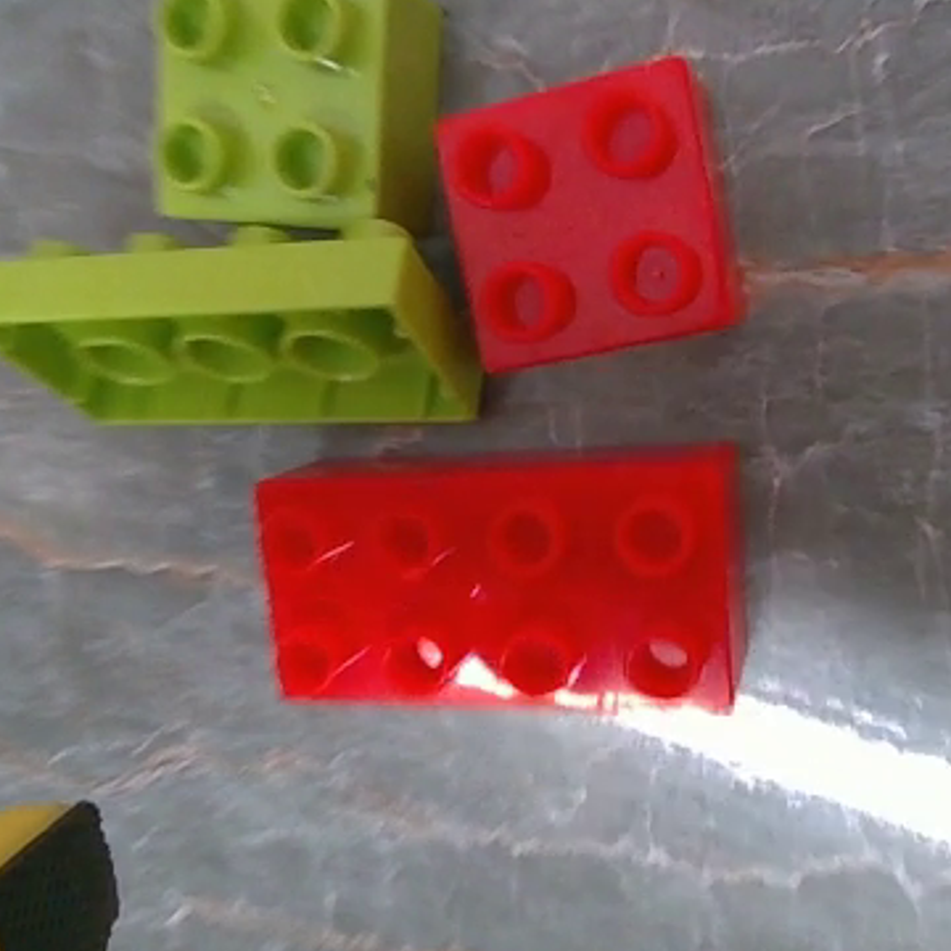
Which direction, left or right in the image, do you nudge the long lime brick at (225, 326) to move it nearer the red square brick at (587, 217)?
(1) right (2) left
(1)

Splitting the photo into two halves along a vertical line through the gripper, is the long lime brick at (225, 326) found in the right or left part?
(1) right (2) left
(2)

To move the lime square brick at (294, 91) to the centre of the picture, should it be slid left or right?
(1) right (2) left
(1)

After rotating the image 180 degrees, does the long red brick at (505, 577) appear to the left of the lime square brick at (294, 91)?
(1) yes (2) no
(1)

